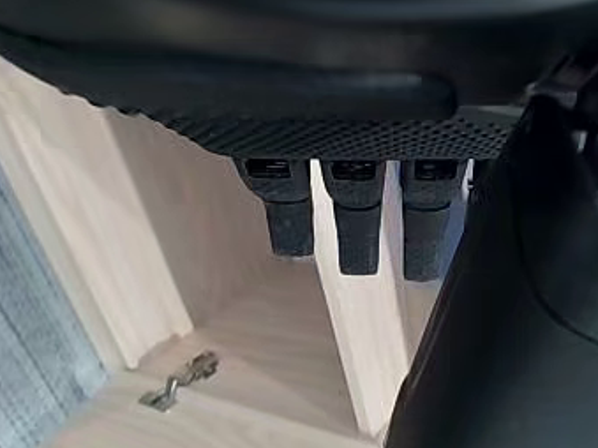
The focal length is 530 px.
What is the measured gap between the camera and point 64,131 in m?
0.67

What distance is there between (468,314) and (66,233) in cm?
68.4

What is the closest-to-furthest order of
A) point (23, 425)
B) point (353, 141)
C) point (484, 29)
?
point (484, 29)
point (353, 141)
point (23, 425)

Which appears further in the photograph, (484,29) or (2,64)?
(2,64)

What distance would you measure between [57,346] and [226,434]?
0.958ft

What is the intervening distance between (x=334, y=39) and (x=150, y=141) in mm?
715

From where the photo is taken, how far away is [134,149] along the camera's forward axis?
0.73 meters

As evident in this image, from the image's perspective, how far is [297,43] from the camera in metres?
0.06

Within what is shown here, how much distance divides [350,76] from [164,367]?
0.70 metres

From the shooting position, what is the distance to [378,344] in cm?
51.7

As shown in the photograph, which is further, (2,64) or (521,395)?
(2,64)

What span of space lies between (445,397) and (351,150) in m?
0.06

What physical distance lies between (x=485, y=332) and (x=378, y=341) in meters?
0.47

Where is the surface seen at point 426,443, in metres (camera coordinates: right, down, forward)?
(0.017, 0.030, 0.070)

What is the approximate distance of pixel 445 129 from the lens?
0.312ft

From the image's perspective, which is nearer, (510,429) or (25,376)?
(510,429)

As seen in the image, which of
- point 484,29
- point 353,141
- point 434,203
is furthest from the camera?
point 434,203

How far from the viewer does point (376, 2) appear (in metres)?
0.05

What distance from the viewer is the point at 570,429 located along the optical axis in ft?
0.19

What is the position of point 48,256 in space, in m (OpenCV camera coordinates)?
(-0.303, 0.043, 0.741)

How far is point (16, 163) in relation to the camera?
0.66 meters

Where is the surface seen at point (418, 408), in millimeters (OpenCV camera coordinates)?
(17, 26, 72)

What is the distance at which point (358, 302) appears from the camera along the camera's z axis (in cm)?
49.3
